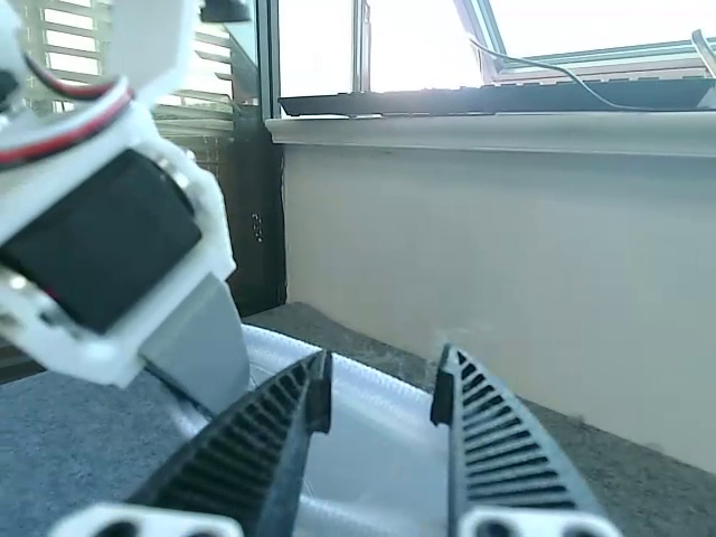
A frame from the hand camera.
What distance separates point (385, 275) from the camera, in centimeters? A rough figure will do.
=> 57 centimeters
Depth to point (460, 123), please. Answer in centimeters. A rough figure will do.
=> 46 centimeters
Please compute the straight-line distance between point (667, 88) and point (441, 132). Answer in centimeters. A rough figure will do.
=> 19 centimeters
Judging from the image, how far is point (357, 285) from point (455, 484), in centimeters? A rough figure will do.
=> 52 centimeters
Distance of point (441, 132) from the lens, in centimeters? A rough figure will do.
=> 48 centimeters
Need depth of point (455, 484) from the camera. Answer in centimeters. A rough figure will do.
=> 8 centimeters
